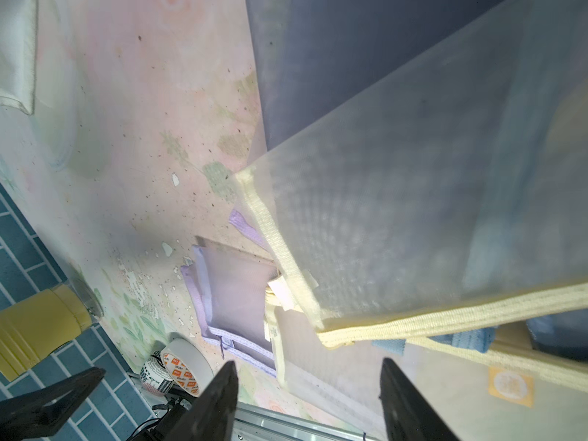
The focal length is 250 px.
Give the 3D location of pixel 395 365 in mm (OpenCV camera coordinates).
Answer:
(36, 48, 85)

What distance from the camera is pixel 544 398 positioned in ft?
0.450

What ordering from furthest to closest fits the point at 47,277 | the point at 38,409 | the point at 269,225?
the point at 47,277, the point at 38,409, the point at 269,225

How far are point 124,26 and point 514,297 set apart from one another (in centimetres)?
30.9

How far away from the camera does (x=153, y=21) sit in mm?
191

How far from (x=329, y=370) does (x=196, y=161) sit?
224mm

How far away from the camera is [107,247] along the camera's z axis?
402 millimetres

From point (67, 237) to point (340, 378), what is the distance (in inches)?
21.29

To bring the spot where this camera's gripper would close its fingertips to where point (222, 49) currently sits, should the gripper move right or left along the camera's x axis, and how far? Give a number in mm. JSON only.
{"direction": "left", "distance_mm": 51}

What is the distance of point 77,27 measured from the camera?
9.28 inches

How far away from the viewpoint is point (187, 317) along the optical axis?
357mm

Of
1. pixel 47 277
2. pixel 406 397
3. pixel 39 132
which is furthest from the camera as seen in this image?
pixel 47 277

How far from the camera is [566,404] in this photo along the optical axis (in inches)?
5.22

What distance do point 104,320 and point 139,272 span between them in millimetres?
321

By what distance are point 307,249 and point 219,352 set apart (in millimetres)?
289

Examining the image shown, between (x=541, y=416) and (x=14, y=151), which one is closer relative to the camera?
(x=541, y=416)

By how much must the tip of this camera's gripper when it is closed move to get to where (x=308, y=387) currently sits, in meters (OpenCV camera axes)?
(0.012, 0.121, 0.178)

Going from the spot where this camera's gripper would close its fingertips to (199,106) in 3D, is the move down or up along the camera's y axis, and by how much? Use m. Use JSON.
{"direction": "up", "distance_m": 0.136}

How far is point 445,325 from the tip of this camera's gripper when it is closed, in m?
0.075

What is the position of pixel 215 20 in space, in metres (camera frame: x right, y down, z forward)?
(-0.050, -0.120, 0.165)

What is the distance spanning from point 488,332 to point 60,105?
0.452m

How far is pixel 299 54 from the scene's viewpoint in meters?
0.115

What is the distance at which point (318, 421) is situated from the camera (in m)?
0.290

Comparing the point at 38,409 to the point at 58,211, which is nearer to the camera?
the point at 38,409

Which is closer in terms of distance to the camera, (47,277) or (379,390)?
(379,390)

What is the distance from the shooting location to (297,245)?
5.44 inches

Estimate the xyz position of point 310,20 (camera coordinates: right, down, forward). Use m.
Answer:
(0.007, -0.080, 0.109)
